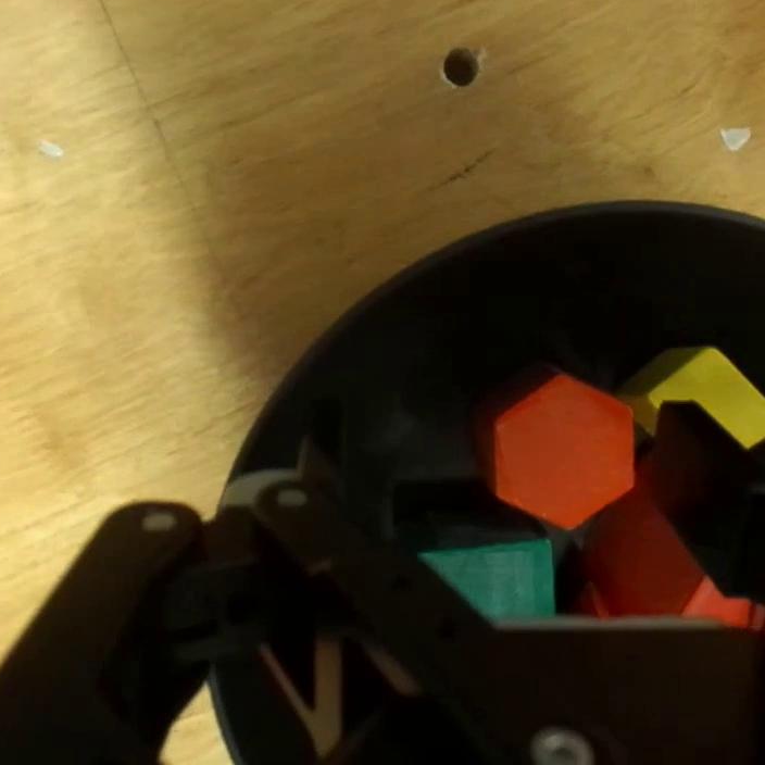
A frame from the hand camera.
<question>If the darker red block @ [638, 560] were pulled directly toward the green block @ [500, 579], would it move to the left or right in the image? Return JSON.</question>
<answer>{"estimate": "left"}</answer>
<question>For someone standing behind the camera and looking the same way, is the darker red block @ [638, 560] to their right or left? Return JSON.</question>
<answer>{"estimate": "right"}</answer>
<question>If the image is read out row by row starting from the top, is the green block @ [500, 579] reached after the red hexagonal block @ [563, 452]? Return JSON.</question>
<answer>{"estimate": "yes"}</answer>
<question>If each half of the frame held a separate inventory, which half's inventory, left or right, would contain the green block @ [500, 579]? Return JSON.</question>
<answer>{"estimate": "right"}</answer>
